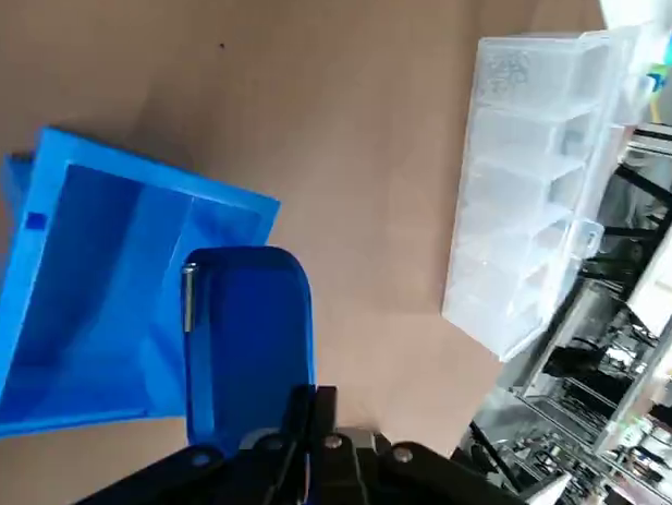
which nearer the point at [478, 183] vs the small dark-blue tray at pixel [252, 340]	The small dark-blue tray at pixel [252, 340].
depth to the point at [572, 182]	0.457 metres.
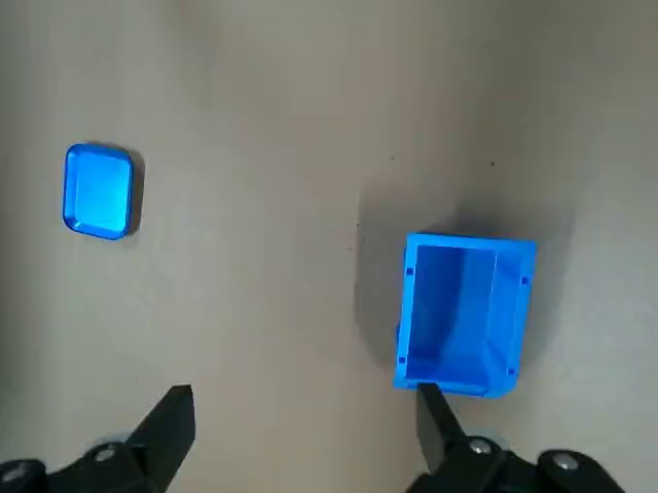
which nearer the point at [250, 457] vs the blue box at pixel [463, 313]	The blue box at pixel [463, 313].
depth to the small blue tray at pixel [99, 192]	0.481 metres.
